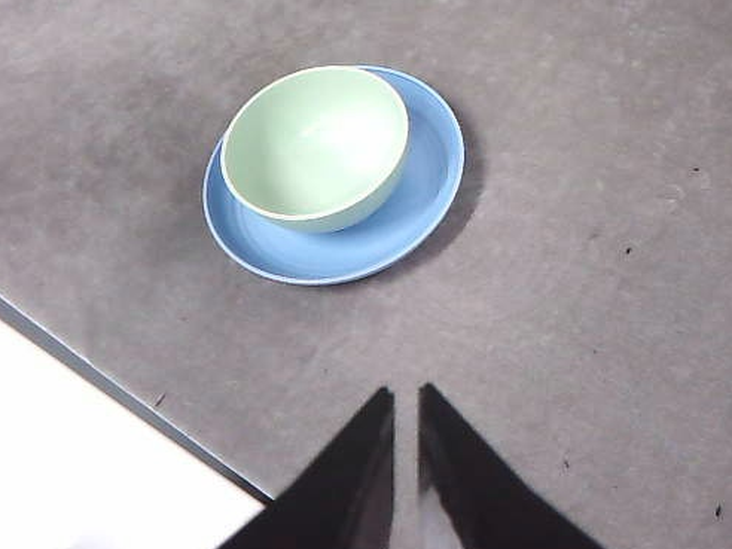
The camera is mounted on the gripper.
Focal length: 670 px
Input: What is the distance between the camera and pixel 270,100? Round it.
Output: Looks like 0.50 m.
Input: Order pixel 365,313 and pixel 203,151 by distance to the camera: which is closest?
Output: Pretty sure it's pixel 365,313.
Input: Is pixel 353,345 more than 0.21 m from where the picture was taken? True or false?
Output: True.
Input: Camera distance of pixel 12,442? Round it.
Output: 0.48 m, roughly.
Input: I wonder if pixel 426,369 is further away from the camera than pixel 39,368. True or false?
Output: False.
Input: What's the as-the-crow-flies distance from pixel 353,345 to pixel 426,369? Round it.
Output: Approximately 0.05 m.
